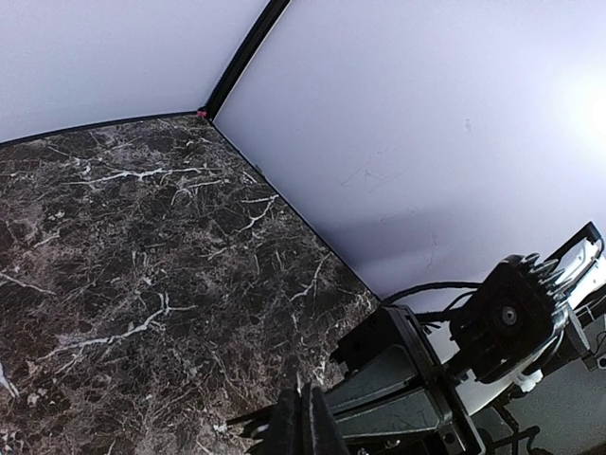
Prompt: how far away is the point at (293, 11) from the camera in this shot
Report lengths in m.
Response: approximately 0.651 meters

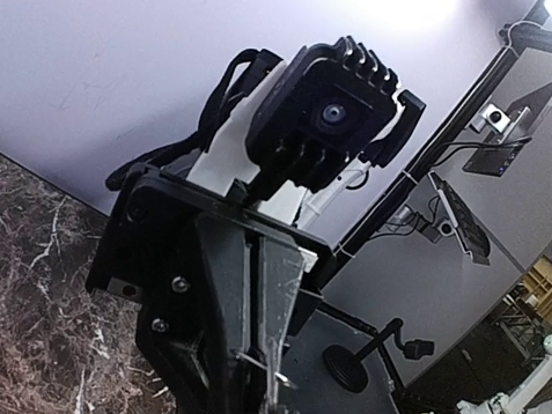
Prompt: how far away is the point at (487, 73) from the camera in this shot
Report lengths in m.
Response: approximately 0.689 meters

